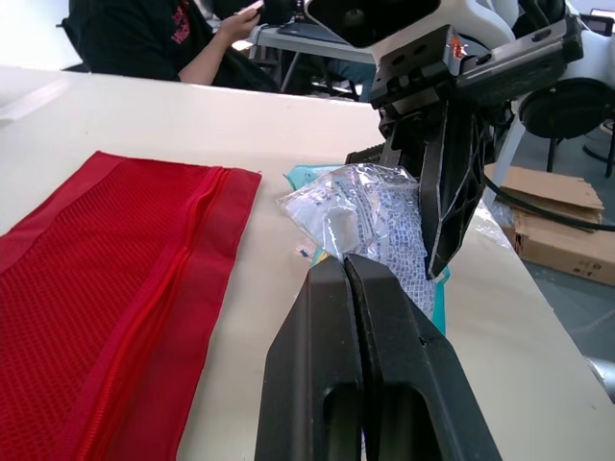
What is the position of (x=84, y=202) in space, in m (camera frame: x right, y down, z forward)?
(-0.188, -0.025, 0.312)

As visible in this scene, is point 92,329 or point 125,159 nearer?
point 92,329

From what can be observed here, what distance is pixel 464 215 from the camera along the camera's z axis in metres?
0.133

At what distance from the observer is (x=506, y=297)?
0.289m

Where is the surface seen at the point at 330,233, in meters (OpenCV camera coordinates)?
(0.006, 0.001, 0.107)

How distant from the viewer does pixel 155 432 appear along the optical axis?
175mm

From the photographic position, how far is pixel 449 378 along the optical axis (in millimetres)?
59

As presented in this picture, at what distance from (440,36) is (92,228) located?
268 millimetres

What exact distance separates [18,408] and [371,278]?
0.190m

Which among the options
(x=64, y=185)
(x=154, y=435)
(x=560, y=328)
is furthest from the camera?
(x=64, y=185)

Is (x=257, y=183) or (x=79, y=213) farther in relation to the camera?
(x=257, y=183)

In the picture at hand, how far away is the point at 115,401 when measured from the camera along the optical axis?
18.0cm

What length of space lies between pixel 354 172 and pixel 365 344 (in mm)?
68

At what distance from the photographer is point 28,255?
254 mm

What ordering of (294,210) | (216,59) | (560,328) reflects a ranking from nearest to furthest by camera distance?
(294,210) < (560,328) < (216,59)

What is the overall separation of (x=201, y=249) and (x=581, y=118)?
24.4 cm

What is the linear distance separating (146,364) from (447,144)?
18.3cm

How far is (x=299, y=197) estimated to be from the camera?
116 mm

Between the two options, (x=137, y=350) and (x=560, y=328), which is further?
(x=560, y=328)

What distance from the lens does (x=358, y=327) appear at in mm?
69

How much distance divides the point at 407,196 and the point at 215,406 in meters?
0.149

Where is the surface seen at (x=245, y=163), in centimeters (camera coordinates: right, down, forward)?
(-6.8, -7.4, 40.9)

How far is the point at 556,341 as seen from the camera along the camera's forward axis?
0.260m
